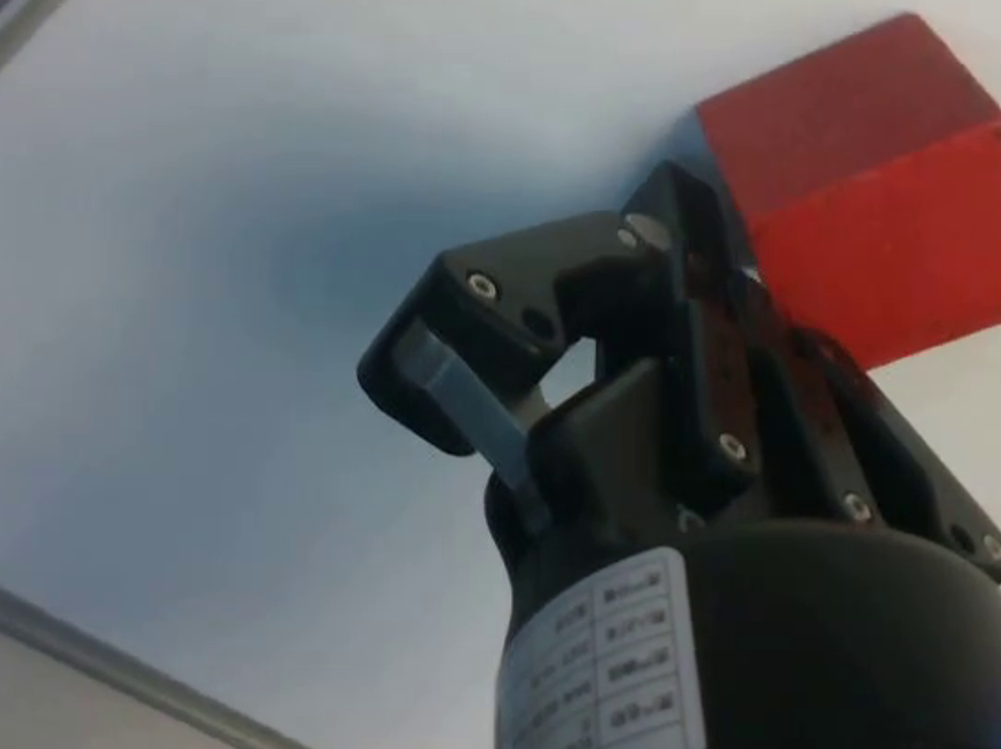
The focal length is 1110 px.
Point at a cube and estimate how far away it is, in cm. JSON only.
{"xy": [868, 193], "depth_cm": 20.1}
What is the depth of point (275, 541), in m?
0.33
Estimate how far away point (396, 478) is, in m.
0.32
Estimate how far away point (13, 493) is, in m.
0.31
